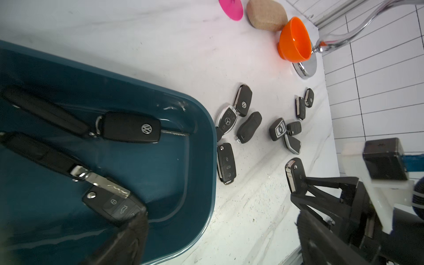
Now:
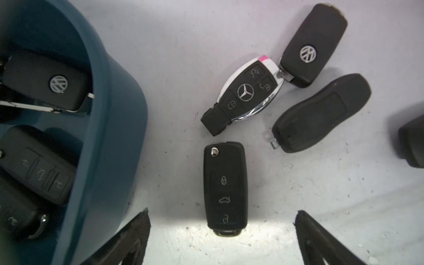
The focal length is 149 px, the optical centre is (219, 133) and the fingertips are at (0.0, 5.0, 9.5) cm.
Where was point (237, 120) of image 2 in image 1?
[225, 133]
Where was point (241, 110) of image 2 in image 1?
[226, 129]
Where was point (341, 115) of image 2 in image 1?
[256, 126]
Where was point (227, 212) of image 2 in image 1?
[230, 172]
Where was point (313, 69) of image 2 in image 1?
[246, 110]
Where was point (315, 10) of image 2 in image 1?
[242, 87]
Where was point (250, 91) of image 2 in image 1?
[229, 121]
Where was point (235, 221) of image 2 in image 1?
[232, 175]
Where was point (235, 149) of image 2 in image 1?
[228, 146]
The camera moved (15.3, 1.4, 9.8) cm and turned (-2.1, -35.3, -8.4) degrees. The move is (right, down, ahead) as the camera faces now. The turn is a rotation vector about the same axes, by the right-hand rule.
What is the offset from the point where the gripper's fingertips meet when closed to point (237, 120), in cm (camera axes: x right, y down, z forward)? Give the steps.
In image 1: (225, 133)
Lens distortion: small
With the camera's turn undone = (225, 133) rotated by (2.1, 35.3, 8.4) degrees = (334, 136)
Shift in x = 334 - 237 = 97 px
Pixels from centre = 334 - 219 = 115 px
Depth = (focal length * move right - pixels from centre * move ahead) / shift = (149 * 15.3 - 115 * 9.8) / 97 = (2279.7 - 1127) / 97 = 1152.7 / 97 = 11.9 cm
Right of the camera = (x - centre x) * depth / focal length = (237 - 219) * 11.9 / 149 = 1.4 cm
Down from the camera = (y - centre y) * depth / focal length = (120 - 133) * 11.9 / 149 = -1.0 cm
Offset = (right, down, depth) - fingertips = (1.4, -1.0, 11.9) - (0.0, 5.0, 9.5) = (1.4, -6.0, 2.4) cm
Between the fingers? no
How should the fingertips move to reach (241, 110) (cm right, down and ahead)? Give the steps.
In image 1: (226, 129)
Lens distortion: small
With the camera's turn undone = (226, 129) rotated by (2.1, 35.3, 8.4) degrees = (336, 131)
Shift in x = 336 - 241 = 95 px
Pixels from centre = 336 - 219 = 117 px
Depth = (focal length * move right - pixels from centre * move ahead) / shift = (149 * 15.3 - 117 * 9.8) / 95 = (2279.7 - 1146.6) / 95 = 1133.1 / 95 = 11.9 cm
Right of the camera = (x - centre x) * depth / focal length = (241 - 219) * 11.9 / 149 = 1.8 cm
Down from the camera = (y - centre y) * depth / focal length = (110 - 133) * 11.9 / 149 = -1.8 cm
Offset = (right, down, depth) - fingertips = (1.8, -1.8, 11.9) - (0.0, 5.0, 9.5) = (1.8, -6.8, 2.4) cm
Between the fingers? no
